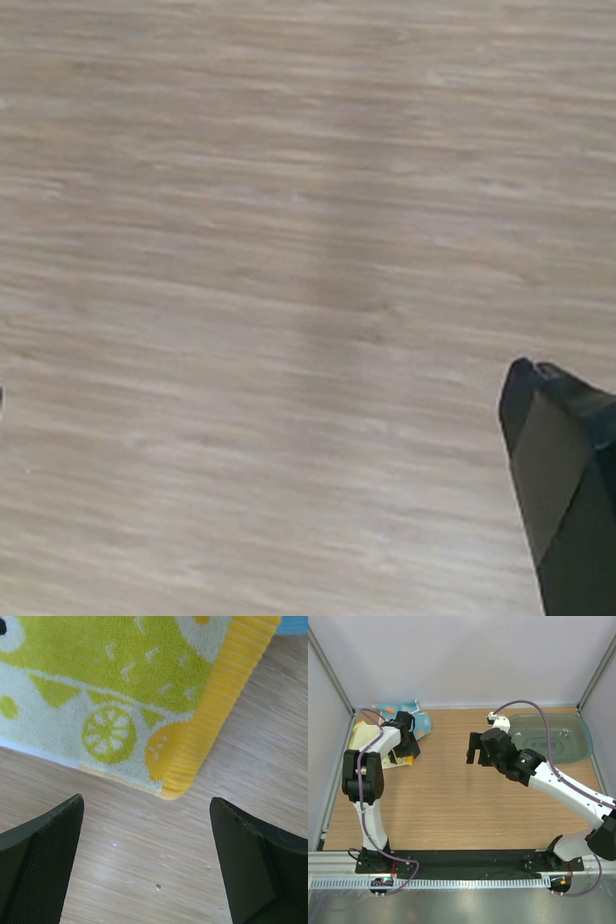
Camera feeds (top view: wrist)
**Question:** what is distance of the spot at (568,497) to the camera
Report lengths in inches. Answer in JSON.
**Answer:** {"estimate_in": 5.0}

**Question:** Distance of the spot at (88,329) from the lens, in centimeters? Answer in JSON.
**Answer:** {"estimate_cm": 39.7}

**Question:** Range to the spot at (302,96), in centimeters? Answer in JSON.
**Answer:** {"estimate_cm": 38.0}

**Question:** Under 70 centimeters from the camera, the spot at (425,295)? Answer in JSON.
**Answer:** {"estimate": true}

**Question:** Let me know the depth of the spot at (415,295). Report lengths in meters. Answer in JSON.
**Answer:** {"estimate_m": 0.367}

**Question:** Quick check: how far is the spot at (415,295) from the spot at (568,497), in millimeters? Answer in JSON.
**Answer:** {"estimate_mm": 242}

